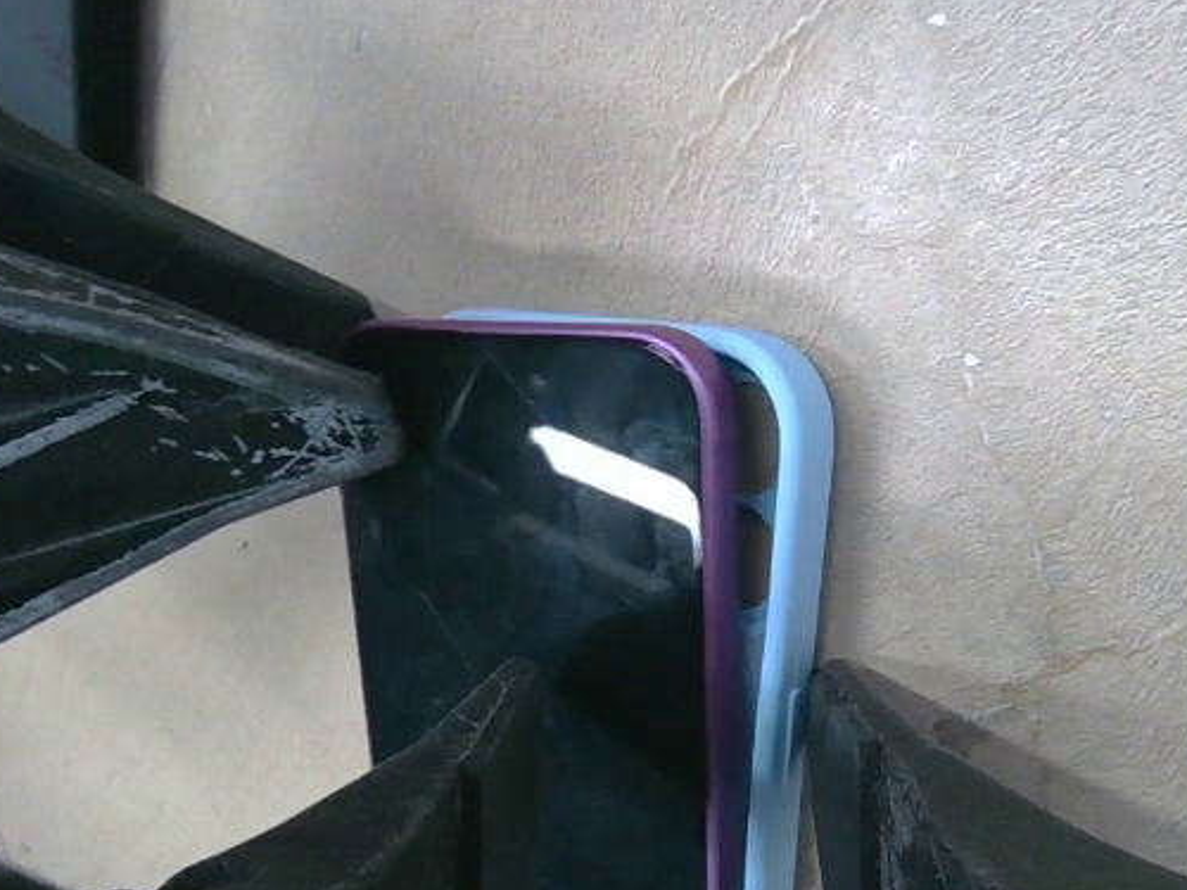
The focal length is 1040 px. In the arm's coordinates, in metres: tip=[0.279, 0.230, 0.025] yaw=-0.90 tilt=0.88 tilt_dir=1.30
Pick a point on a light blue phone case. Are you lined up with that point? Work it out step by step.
Light blue phone case: at (782, 627)
Spot straight below the gripper: (675, 679)
Gap right in the image ≈ 0.017 m
Gap up in the image ≈ 0.010 m
Image right, in the arm's axes = (cos(yaw), sin(yaw)) = (cos(-0.90), sin(-0.90)) = (0.622, -0.783)
Image up, in the arm's axes = (-sin(yaw), cos(yaw)) = (0.783, 0.622)
Move = gap right × image right + gap up × image up = 0.017 × (0.622, -0.783) + 0.010 × (0.783, 0.622) = (0.018, -0.007) m
Target = tip + move = (0.279, 0.230) + (0.018, -0.007) = (0.297, 0.223) m
Distance to move = √(0.018² + (-0.007)²) = 0.019 m
Lined up (within 0.02 m)? 0.019 < 0.02, so yes
